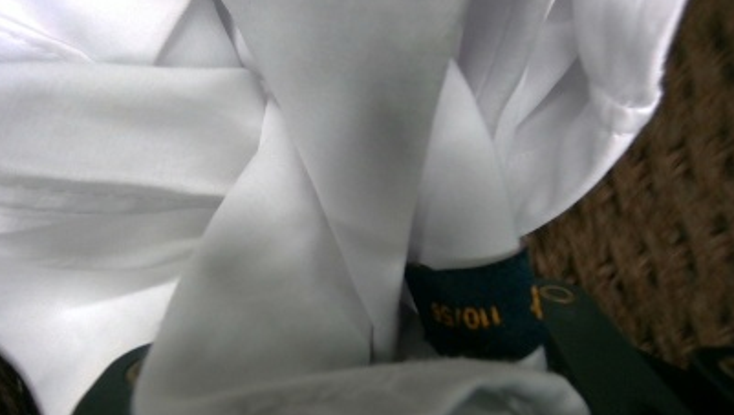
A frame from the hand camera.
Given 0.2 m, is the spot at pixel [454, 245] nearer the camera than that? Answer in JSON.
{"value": true}
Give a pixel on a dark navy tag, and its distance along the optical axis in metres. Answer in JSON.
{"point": [476, 309], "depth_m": 0.07}
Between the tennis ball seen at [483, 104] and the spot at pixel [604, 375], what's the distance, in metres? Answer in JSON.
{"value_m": null}
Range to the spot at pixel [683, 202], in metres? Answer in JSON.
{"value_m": 0.12}
